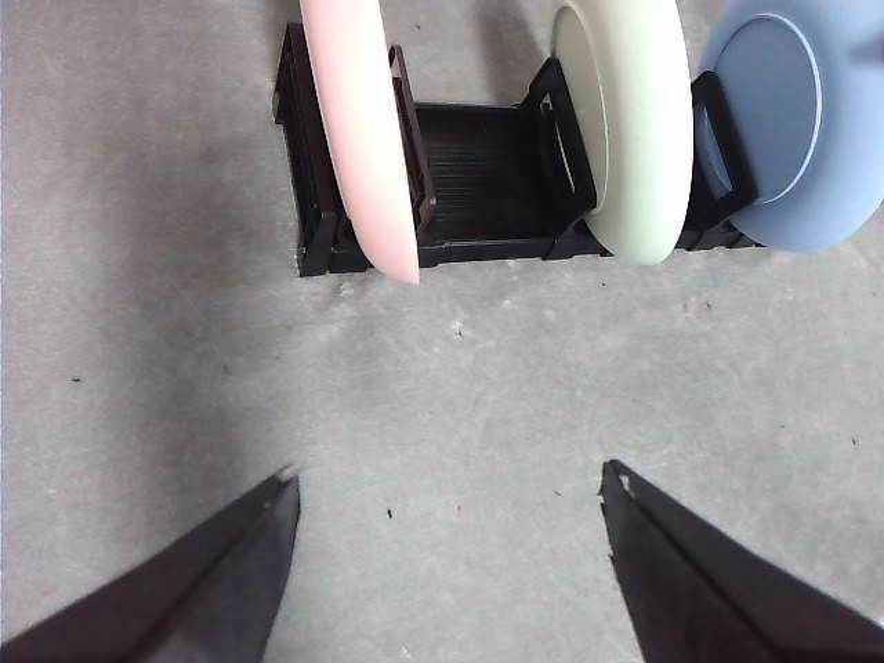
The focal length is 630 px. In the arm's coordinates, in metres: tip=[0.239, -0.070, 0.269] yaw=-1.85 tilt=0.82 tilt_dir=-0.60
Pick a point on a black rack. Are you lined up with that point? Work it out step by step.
Black rack: at (502, 187)
Going straight down, the gripper lands at: (307, 561)
Offset right in the picture ≈ 0.113 m
Offset up in the picture ≈ 0.253 m
Picture right, in the arm's axes = (cos(yaw), sin(yaw)) = (cos(-1.85), sin(-1.85)) = (-0.276, -0.961)
Picture up, in the arm's axes = (-sin(yaw), cos(yaw)) = (0.961, -0.276)
Move = offset right × picture right + offset up × picture up = 0.113 × (-0.276, -0.961) + 0.253 × (0.961, -0.276) = (0.212, -0.178) m
New position = tip + move = (0.239, -0.070) + (0.212, -0.178) = (0.451, -0.248) m
Length of the move = √(0.212² + (-0.178)²) = 0.277 m
Lined up (within 0.02 m)? 0.277 ≥ 0.02, so no
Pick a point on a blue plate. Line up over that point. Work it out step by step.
Blue plate: at (796, 62)
Going straight down, the gripper lands at: (307, 561)
Offset right in the picture ≈ 0.246 m
Offset up in the picture ≈ 0.275 m
Picture right, in the arm's axes = (cos(yaw), sin(yaw)) = (cos(-1.85), sin(-1.85)) = (-0.276, -0.961)
Picture up, in the arm's axes = (-sin(yaw), cos(yaw)) = (0.961, -0.276)
Move = offset right × picture right + offset up × picture up = 0.246 × (-0.276, -0.961) + 0.275 × (0.961, -0.276) = (0.196, -0.312) m
New position = tip + move = (0.239, -0.070) + (0.196, -0.312) = (0.435, -0.382) m
Length of the move = √(0.196² + (-0.312)²) = 0.368 m
Already lined up (within 0.02 m)? 0.368 ≥ 0.02, so no
